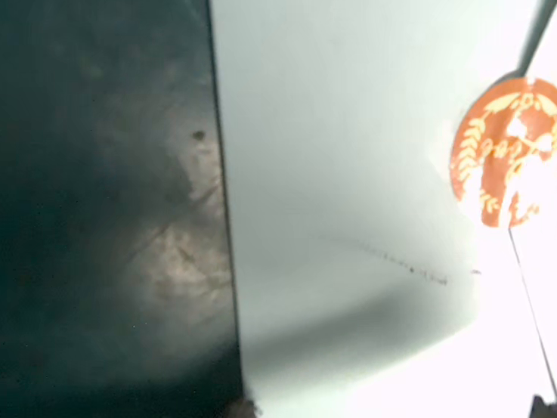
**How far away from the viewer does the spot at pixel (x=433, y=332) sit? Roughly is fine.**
12 centimeters.

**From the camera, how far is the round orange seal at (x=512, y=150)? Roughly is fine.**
11 centimeters.

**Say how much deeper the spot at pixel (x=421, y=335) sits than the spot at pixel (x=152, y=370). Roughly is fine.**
3 centimeters.

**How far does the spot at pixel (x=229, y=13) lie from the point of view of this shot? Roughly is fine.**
8 centimeters.

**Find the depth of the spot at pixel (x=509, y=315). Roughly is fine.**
13 centimeters.

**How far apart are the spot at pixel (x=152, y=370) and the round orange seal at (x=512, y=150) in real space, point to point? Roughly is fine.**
8 centimeters.

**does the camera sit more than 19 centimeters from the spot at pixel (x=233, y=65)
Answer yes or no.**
No.

